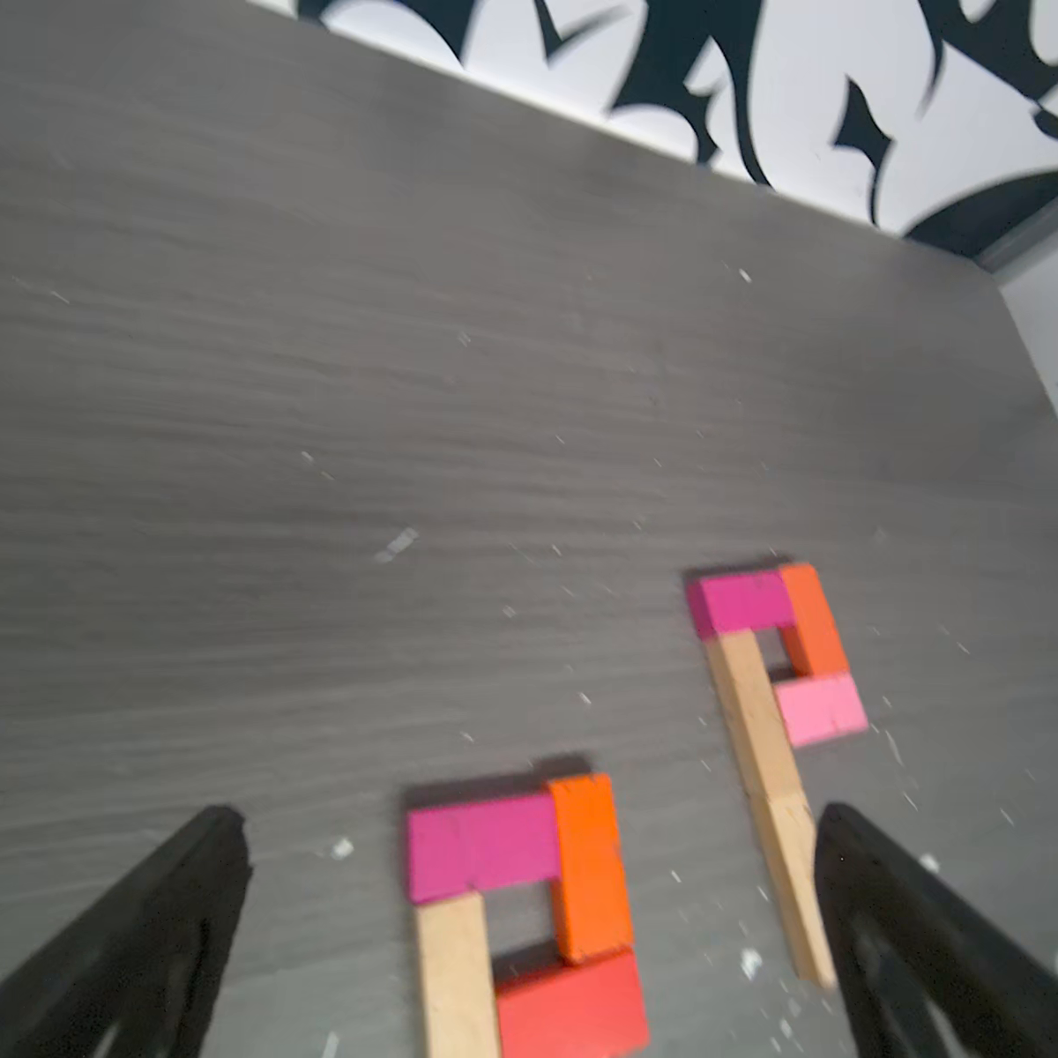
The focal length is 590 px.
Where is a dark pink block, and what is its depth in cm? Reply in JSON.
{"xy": [742, 600], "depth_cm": 32.7}
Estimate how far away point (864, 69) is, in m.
0.483
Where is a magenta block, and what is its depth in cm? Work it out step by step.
Position in the image: (478, 846)
Edge pixels: (408, 858), (557, 838)
Span in the image = √((557 - 408)² + (858 - 838)²) = 150 px
True span ≈ 6.0 cm
Distance = focal length · true span / span in the image = 590 · 6.0 / 150 = 23.6 cm
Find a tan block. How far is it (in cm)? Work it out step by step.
Position in the image: (460, 1016)
Edge pixels: (421, 981), (491, 974)
Span in the image = √((491 - 421)² + (981 - 974)²) = 70 px
True span ≈ 2.5 cm
Distance = focal length · true span / span in the image = 590 · 2.5 / 70 = 21.1 cm
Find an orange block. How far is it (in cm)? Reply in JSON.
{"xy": [590, 890], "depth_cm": 23.8}
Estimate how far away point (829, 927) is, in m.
0.091
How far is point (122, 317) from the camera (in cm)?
26.6
